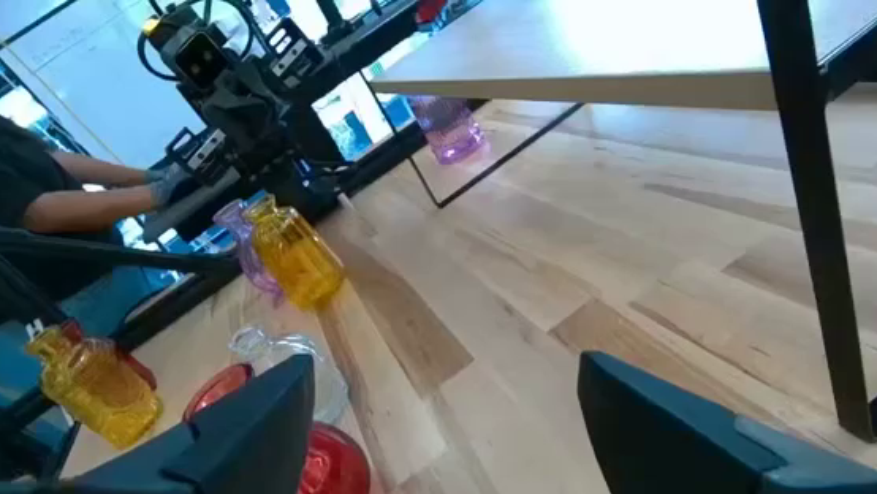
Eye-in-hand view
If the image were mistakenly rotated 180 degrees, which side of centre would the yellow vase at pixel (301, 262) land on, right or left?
right
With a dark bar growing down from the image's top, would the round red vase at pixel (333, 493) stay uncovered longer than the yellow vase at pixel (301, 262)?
yes
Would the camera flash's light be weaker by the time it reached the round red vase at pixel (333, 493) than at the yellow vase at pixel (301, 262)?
no
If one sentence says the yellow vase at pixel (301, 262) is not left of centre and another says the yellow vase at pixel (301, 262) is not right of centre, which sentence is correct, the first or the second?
the second
